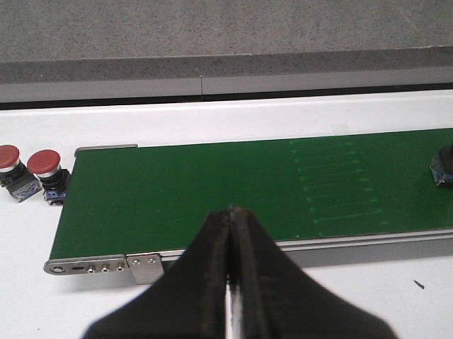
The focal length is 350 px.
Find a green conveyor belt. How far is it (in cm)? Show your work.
Pixel: (144, 199)
Edges: (64, 205), (432, 179)
Size in the image = √((432 − 64)² + (205 − 179)²) = 369 px
Real size ≈ 42.5 cm
Distance = focal length × real size ÷ size in the image = 350 × 42.5 ÷ 369 = 40.3 cm
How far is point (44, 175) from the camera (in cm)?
41.6
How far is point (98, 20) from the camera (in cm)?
60.7
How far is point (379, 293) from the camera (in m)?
0.396
